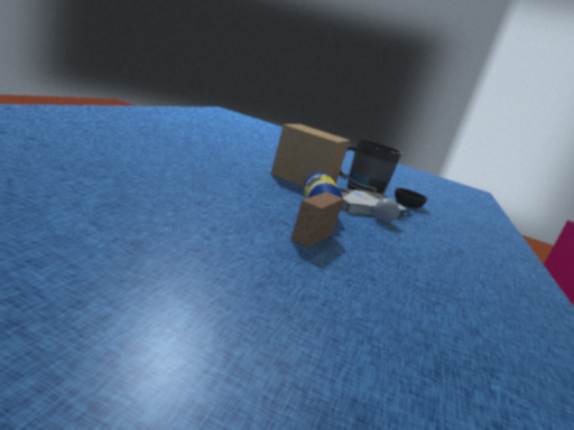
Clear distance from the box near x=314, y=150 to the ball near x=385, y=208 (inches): 4.0
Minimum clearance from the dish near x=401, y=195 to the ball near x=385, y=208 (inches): 5.1
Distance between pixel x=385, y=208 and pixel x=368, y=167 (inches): 5.7
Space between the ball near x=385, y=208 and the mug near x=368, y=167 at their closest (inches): 4.1
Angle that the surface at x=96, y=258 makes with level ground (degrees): 0
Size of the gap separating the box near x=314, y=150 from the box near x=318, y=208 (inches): 6.9
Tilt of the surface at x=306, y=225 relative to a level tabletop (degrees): 90
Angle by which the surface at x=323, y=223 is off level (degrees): 90
